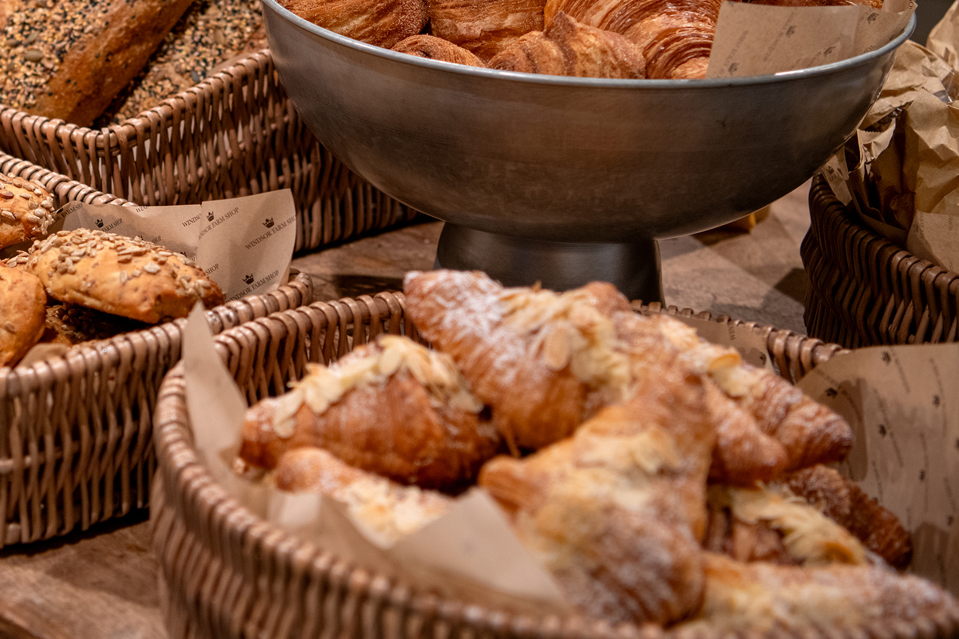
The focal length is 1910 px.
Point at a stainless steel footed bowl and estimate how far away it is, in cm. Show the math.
Pixel: (560, 148)
Opposite edges: (305, 120), (815, 170)
Size in the image = √((815 − 305)² + (170 − 120)²) = 512 px
Actual size ≈ 28.7 cm
Distance from the camera = focal length × actual size / size in the image = 1910 × 28.7 / 512 = 107.1 cm
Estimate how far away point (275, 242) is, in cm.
116.0
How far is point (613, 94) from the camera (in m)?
1.02
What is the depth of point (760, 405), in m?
0.97
